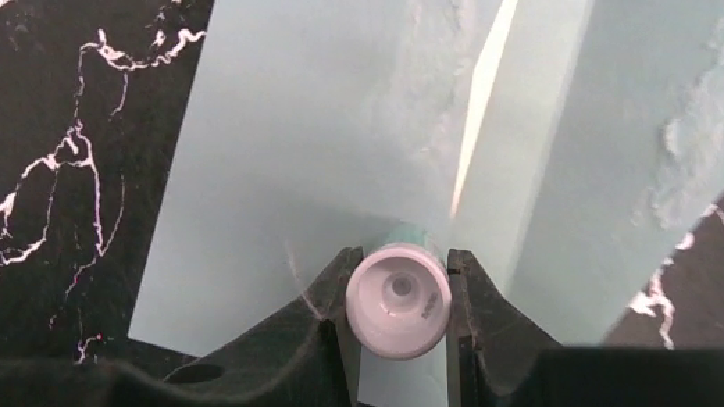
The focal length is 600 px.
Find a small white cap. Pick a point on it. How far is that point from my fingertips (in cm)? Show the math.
Where the fingertips would meet: at (405, 263), depth: about 14.9 cm
Small white cap: at (398, 289), depth: about 12.5 cm
Ahead = object depth - fingertip depth = 12.5 - 14.9 = -2.4 cm
Right of the fingertips: about 0.0 cm
Down from the fingertips: about 0.3 cm
Distance = sqrt(ahead^2 + right^2 + down^2) = sqrt((-2.4)^2 + 0.0^2 + 0.3^2) = 2.4 cm
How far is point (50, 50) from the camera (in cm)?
18.3
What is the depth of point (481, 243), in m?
0.19
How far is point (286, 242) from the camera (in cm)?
18.7
